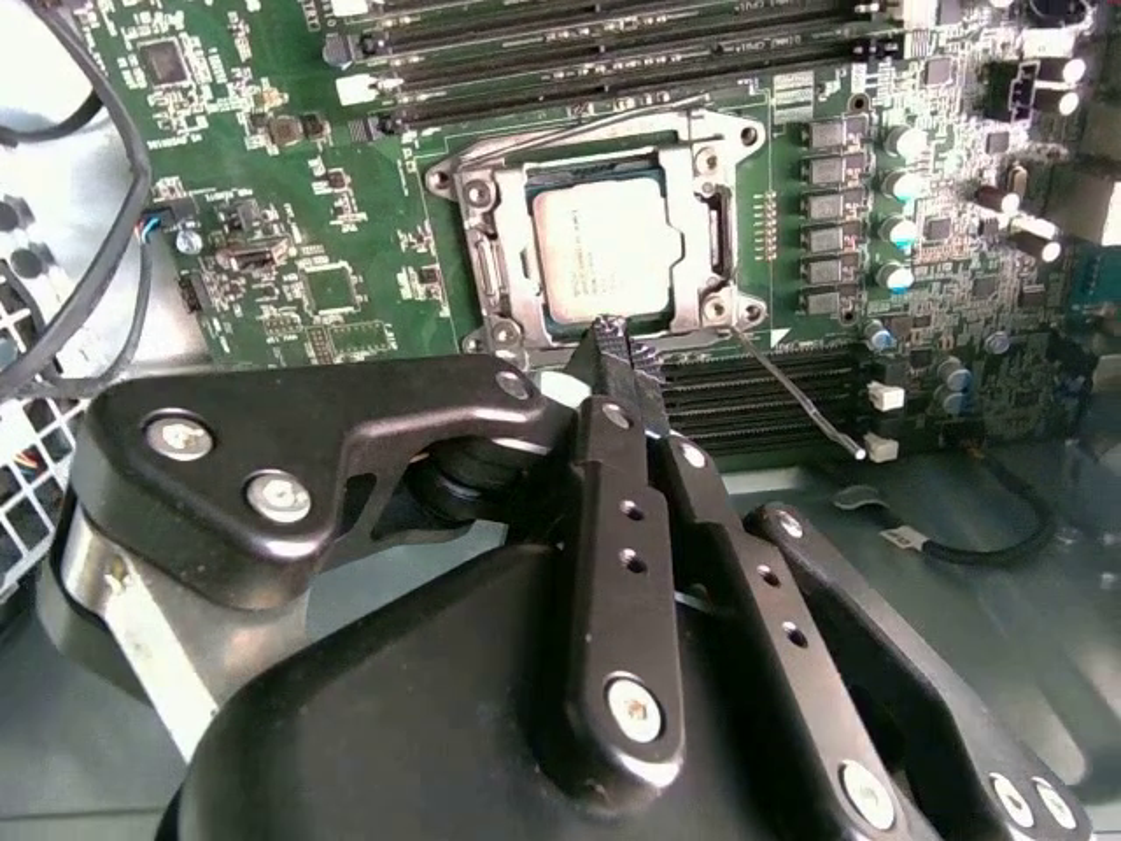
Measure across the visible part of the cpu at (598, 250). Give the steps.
Real span ≈ 4.4 cm
Opposite edges: (540, 257), (681, 242)
Apparent span = √((681 - 540)² + (257 - 242)²) = 142 px
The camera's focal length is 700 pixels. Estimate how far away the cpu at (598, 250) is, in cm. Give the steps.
Depth = focal length · real span / apparent span = 700 · 4.4 / 142 = 21.7 cm
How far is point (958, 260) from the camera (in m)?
0.22
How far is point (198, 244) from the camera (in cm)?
22.7
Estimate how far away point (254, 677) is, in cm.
6.5
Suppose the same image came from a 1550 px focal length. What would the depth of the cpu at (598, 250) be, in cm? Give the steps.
Depth = focal length · real span / apparent span = 1550 · 4.4 / 142 = 48.0 cm
